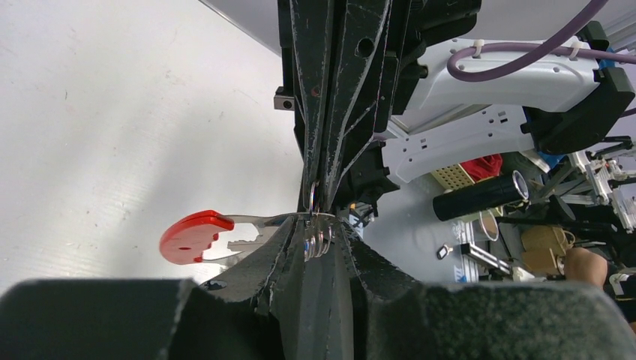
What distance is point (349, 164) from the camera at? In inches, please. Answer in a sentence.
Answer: The camera sees point (349, 164) at a depth of 7.6 inches.
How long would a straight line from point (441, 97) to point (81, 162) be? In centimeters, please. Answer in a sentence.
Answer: Point (81, 162) lies at a distance from point (441, 97) of about 40.7 centimeters.
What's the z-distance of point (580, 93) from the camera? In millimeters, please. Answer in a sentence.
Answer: The camera is separated from point (580, 93) by 341 millimeters.
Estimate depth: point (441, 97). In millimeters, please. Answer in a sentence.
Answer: Point (441, 97) has a depth from the camera of 336 millimeters.
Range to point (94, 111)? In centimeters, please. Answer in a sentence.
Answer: The depth of point (94, 111) is 39.8 centimeters.
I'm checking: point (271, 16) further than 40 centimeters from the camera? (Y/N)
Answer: Y.
